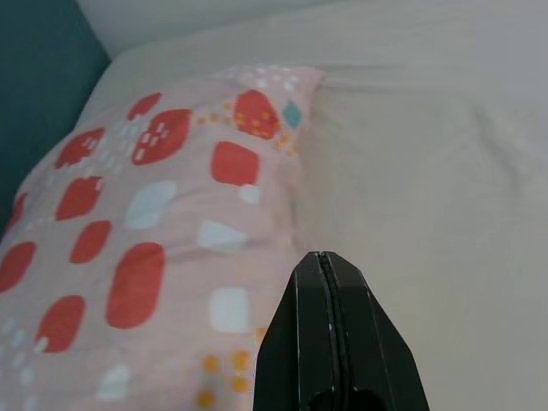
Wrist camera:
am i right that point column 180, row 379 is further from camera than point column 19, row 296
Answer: No
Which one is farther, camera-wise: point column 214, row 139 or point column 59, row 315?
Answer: point column 214, row 139
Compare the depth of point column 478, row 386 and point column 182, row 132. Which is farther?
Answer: point column 182, row 132
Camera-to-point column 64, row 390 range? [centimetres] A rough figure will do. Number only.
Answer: 30
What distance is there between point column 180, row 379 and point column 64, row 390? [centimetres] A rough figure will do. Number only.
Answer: 9
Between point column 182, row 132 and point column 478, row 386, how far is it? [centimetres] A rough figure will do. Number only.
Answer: 39
